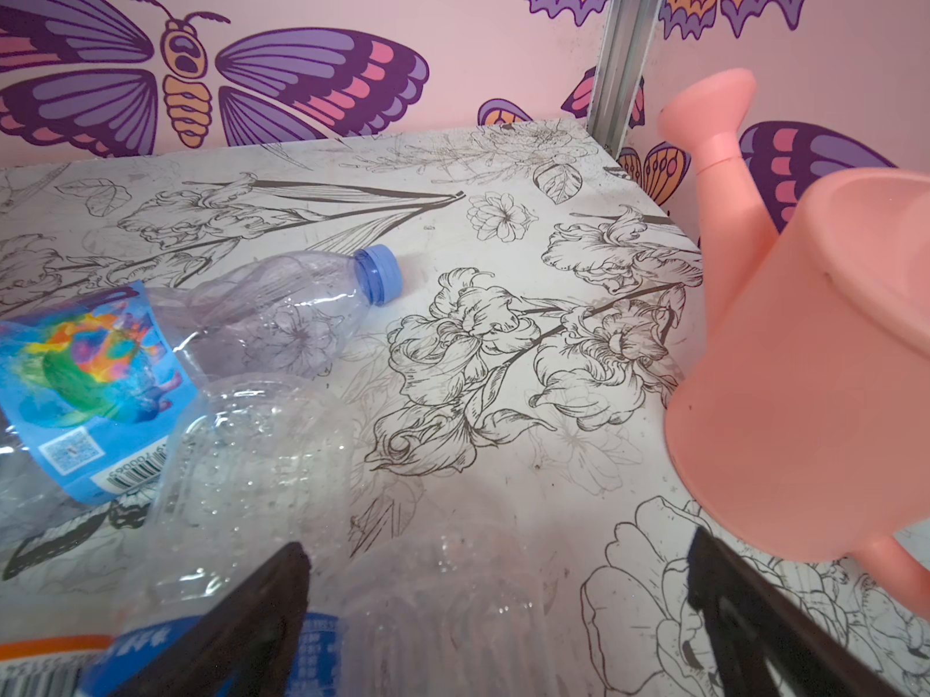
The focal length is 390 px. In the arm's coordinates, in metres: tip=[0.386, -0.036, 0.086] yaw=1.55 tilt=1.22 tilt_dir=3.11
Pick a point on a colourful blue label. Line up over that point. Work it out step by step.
Colourful blue label: at (84, 387)
Going straight down, the gripper lands at: (496, 629)
Offset right in the picture ≈ -0.148 m
Offset up in the picture ≈ 0.055 m
Picture right, in the arm's axes = (cos(yaw), sin(yaw)) = (cos(1.55), sin(1.55)) = (0.021, 1.000)
Picture up, in the arm's axes = (-sin(yaw), cos(yaw)) = (-1.000, 0.021)
Move = offset right · picture right + offset up · picture up = -0.148 · (0.021, 1.000) + 0.055 · (-1.000, 0.021) = (-0.058, -0.147) m
Goal = tip + move = (0.386, -0.036) + (-0.058, -0.147) = (0.328, -0.183) m
Distance to move = √((-0.058)² + (-0.147)²) = 0.158 m
Lined up to begin with (within 0.02 m)? 0.158 ≥ 0.02, so no
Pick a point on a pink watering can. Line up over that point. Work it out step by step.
Pink watering can: at (857, 373)
Going straight down, the gripper lands at: (496, 629)
Offset right in the picture ≈ 0.096 m
Offset up in the picture ≈ 0.040 m
Picture right, in the arm's axes = (cos(yaw), sin(yaw)) = (cos(1.55), sin(1.55)) = (0.021, 1.000)
Picture up, in the arm's axes = (-sin(yaw), cos(yaw)) = (-1.000, 0.021)
Move = offset right · picture right + offset up · picture up = 0.096 · (0.021, 1.000) + 0.040 · (-1.000, 0.021) = (-0.038, 0.097) m
Goal = tip + move = (0.386, -0.036) + (-0.038, 0.097) = (0.348, 0.061) m
Distance to move = √((-0.038)² + 0.097²) = 0.104 m
Lined up to begin with (within 0.02 m)? 0.104 ≥ 0.02, so no
